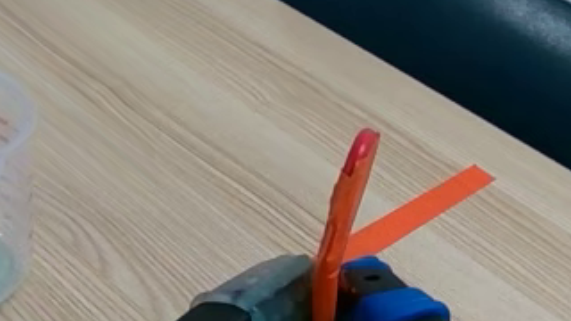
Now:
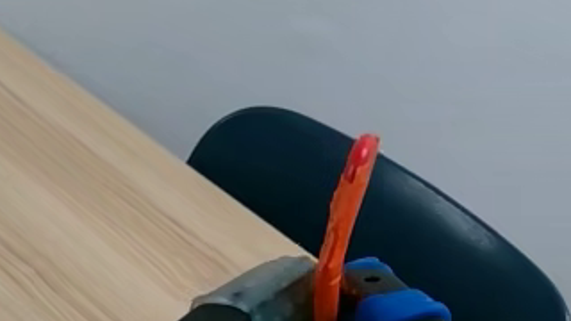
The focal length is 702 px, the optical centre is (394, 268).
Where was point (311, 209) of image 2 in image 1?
[415, 38]
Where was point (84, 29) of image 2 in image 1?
out of view
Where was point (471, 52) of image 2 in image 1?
out of view
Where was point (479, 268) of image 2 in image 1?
out of view
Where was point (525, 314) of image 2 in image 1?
out of view
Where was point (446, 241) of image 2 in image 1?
out of view
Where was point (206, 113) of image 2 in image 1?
out of view
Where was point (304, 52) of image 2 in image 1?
out of view
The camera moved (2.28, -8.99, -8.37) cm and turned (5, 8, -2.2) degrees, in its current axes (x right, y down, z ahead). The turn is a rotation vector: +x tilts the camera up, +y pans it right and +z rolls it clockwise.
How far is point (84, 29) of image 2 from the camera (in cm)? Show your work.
Same point in image 1: out of view, so can't triangulate
Depth ~ 85.7 cm
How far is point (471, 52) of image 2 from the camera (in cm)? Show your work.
Same point in image 1: out of view, so can't triangulate
Depth ~ 105.0 cm
